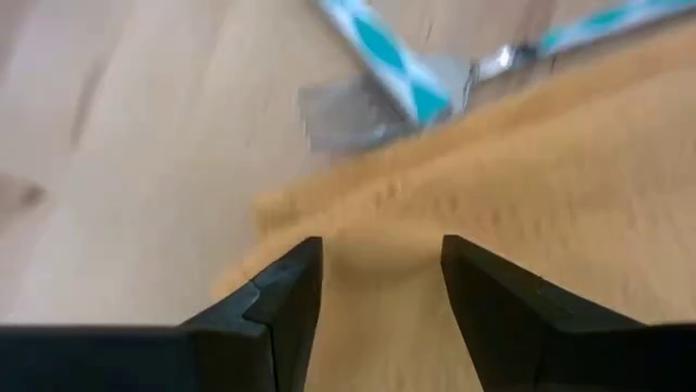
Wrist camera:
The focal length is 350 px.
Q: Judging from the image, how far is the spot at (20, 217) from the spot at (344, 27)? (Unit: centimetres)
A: 16.1 centimetres
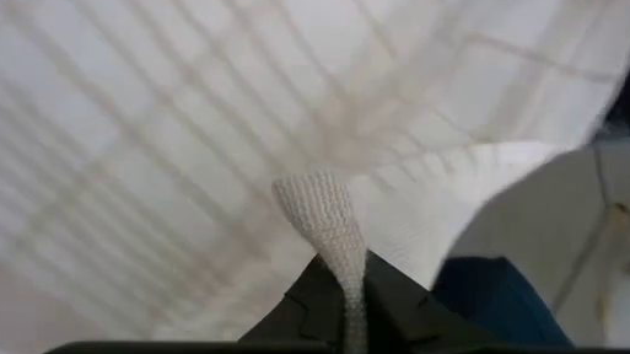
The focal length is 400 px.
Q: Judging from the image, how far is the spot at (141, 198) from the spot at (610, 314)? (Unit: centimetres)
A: 333.0 centimetres
